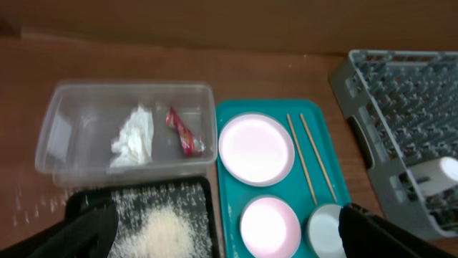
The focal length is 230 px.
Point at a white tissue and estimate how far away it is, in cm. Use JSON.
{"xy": [131, 145], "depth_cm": 49.5}
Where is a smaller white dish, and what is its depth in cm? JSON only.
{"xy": [269, 221], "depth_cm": 48.3}
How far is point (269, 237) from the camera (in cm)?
47.0
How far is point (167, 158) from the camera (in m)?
0.526
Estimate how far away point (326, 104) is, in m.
0.685
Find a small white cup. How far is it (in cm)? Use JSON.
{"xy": [438, 169], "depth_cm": 50.3}
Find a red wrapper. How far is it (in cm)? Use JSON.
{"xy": [193, 145], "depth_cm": 51.3}
